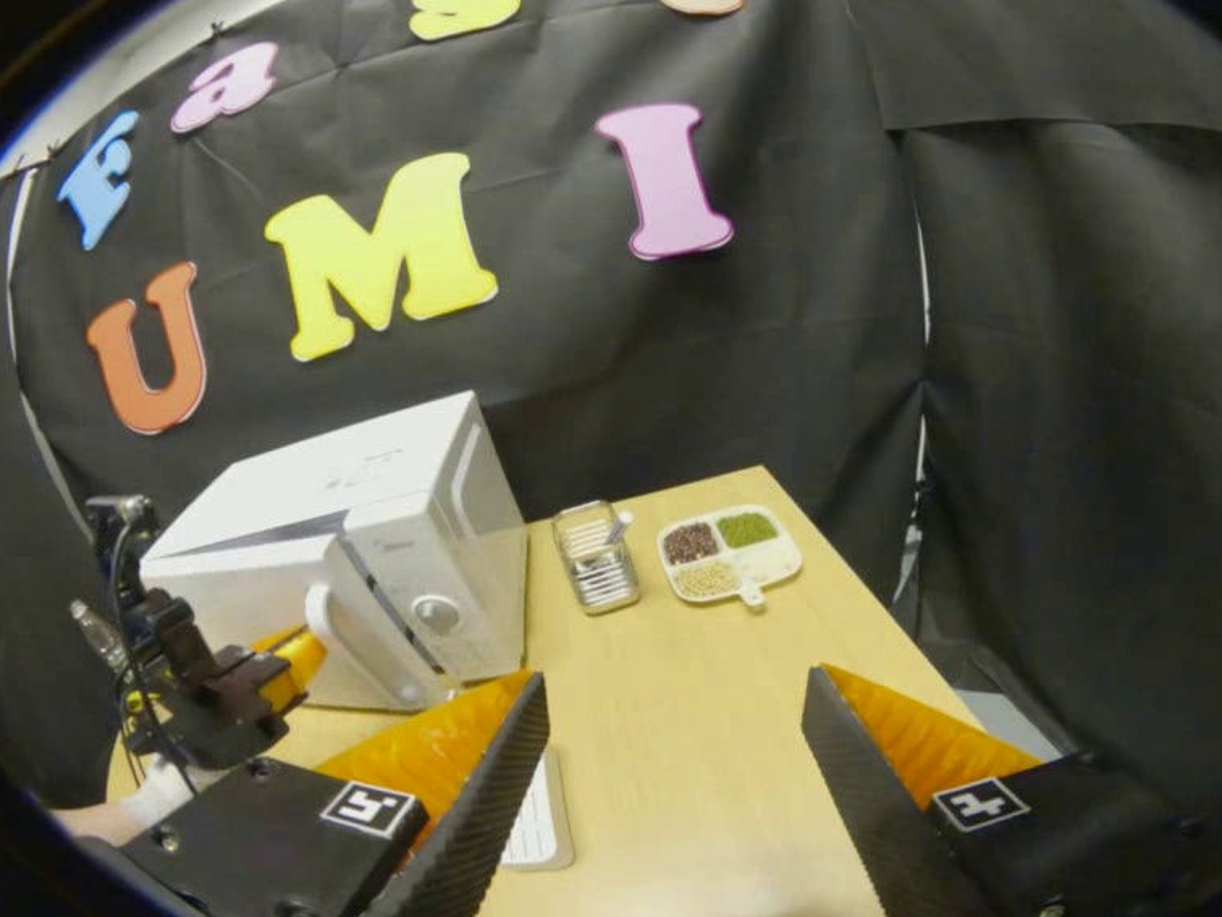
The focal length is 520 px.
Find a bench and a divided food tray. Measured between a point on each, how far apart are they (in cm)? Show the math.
Bench: pixel (686, 723), depth ≈ 40.6 cm
Divided food tray: pixel (729, 552), depth ≈ 60.7 cm
Offset across the image ≈ 15.6 cm
Depth offset = 60.7 − 40.6 = 20.1 cm
Distance = √(offset across the image² + depth offset²) = √(15.6² + 20.1²) = 25.4 cm
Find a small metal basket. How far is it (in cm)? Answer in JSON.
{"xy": [595, 555], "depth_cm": 56.2}
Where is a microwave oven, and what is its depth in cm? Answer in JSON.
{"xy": [361, 547], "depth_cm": 36.2}
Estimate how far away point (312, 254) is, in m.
0.612
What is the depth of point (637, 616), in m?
0.550
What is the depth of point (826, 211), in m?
0.727
